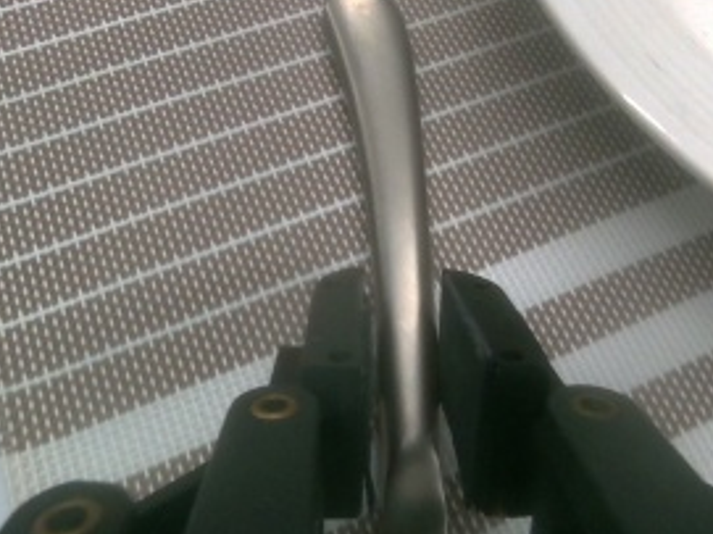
- depth of the shiny metal handle at (388, 214)
A) 19.5 centimeters
B) 10.9 centimeters
C) 3.4 centimeters
D) 6.1 centimeters
- B) 10.9 centimeters
- What's the spatial distance between the shiny metal handle at (388, 214) and the point at (190, 148)?
A) 2.3 centimeters
B) 9.6 centimeters
C) 4.7 centimeters
D) 19.6 centimeters
- C) 4.7 centimeters
- Distance of the point at (601, 248) from the lens?
A) 32.4 centimeters
B) 19.9 centimeters
C) 12.2 centimeters
- C) 12.2 centimeters
- How far would I have to move to get from the point at (677, 232) to the point at (288, 309) in a straight line?
A) 4.5 centimeters
B) 8.5 centimeters
C) 2.4 centimeters
D) 16.1 centimeters
- B) 8.5 centimeters
- distance camera the point at (224, 398)
A) 10.7 centimeters
B) 3.4 centimeters
C) 1.9 centimeters
D) 6.0 centimeters
- A) 10.7 centimeters
- How far back from the lens is the point at (190, 148)?
A) 12.4 centimeters
B) 5.7 centimeters
C) 2.6 centimeters
D) 27.1 centimeters
- A) 12.4 centimeters
- How much distance separates the camera from the point at (288, 309)?
A) 27.5 centimeters
B) 11.3 centimeters
C) 17.7 centimeters
- B) 11.3 centimeters
